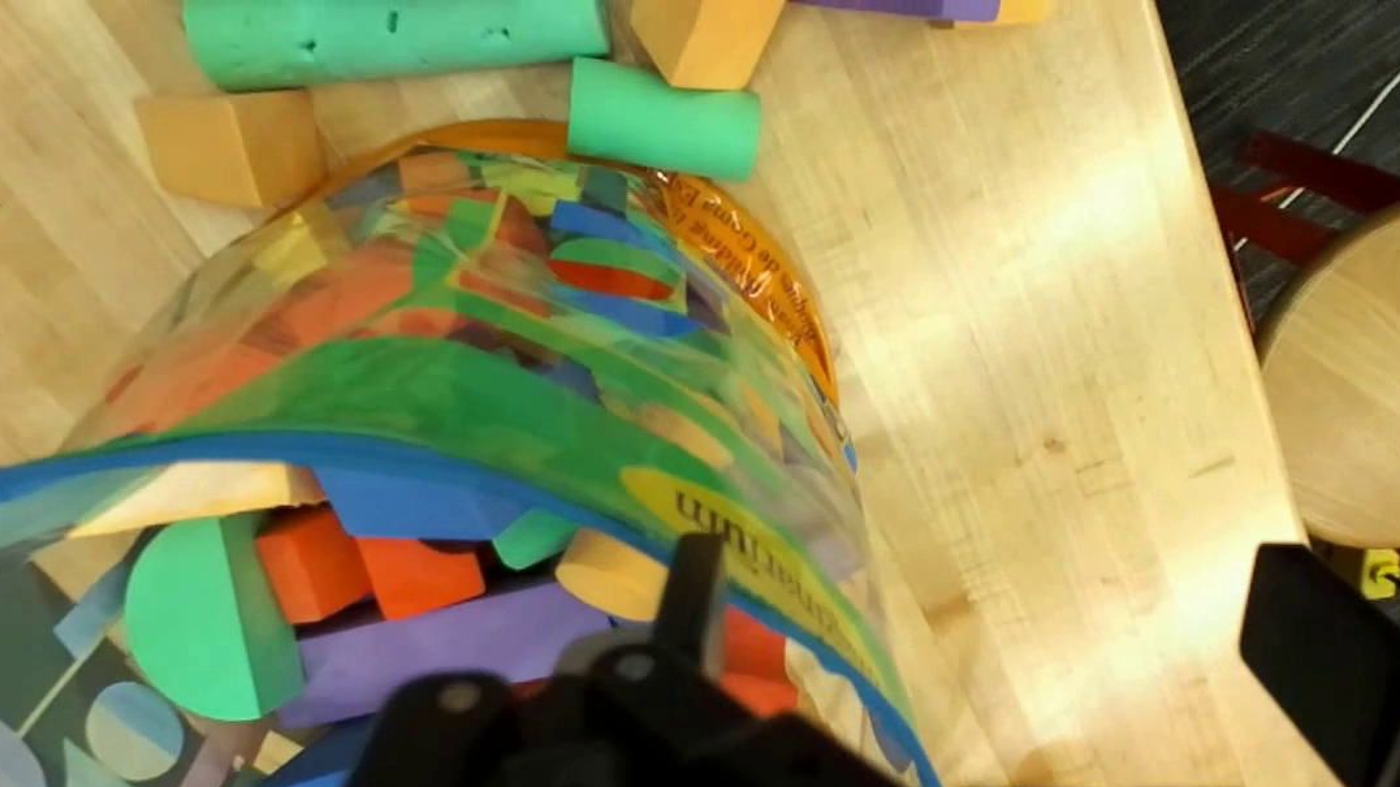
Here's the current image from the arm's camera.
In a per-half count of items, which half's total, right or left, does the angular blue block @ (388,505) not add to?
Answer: right
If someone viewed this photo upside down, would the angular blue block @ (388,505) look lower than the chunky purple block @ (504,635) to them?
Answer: yes
